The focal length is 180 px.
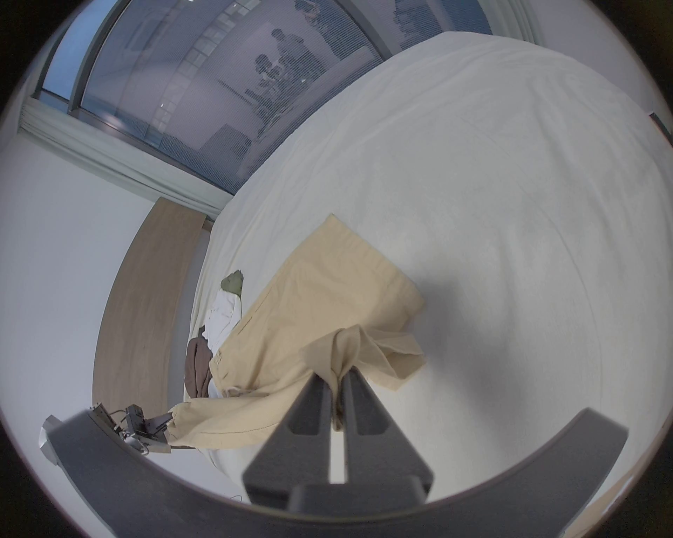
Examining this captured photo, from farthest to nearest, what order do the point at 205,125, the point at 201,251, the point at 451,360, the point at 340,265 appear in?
the point at 201,251 → the point at 205,125 → the point at 340,265 → the point at 451,360

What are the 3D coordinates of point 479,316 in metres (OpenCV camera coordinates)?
(0.137, 0.044, 0.141)

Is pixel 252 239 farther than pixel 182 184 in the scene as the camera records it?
No

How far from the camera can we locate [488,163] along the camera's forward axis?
0.574 ft

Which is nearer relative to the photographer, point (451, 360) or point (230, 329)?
point (451, 360)

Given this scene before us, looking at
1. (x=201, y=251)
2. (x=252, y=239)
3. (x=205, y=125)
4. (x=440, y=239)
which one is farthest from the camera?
(x=201, y=251)

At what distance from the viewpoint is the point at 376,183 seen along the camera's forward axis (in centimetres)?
29.2

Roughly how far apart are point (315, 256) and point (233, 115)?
109.5cm

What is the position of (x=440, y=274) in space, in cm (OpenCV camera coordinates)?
(11.5, 0.4, 18.2)

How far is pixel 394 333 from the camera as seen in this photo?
7.22 inches

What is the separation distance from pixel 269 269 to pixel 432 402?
1.298 feet

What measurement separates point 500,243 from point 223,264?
31.32 inches

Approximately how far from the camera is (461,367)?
138 millimetres

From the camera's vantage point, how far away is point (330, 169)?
1.308 feet

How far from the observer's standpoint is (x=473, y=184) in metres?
0.18

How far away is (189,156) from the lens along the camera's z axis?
84.5cm

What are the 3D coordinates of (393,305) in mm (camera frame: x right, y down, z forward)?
(66, 41, 201)

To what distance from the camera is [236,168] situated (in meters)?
1.02

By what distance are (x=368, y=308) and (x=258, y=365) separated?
24.4cm

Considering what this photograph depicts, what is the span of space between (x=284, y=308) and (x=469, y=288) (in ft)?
0.92

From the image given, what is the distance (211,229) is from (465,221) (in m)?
1.43

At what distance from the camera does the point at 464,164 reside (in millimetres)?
197

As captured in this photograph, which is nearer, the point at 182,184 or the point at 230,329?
the point at 230,329
